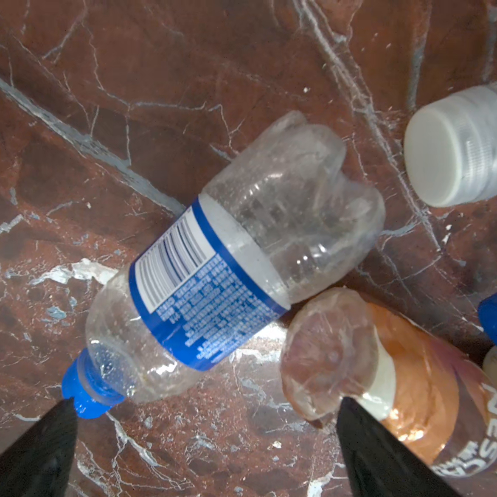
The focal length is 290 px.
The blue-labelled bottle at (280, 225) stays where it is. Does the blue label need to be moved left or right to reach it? right
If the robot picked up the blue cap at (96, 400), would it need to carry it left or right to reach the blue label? right
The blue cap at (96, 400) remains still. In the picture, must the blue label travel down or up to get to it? down
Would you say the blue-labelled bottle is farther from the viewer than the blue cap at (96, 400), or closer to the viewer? closer
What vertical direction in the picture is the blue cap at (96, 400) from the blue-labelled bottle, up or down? down
